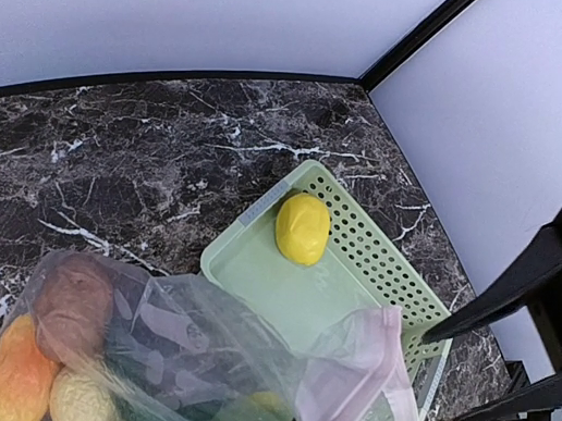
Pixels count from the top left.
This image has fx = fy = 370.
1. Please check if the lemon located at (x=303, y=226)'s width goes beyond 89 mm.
No
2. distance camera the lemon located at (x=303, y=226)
41.8 cm
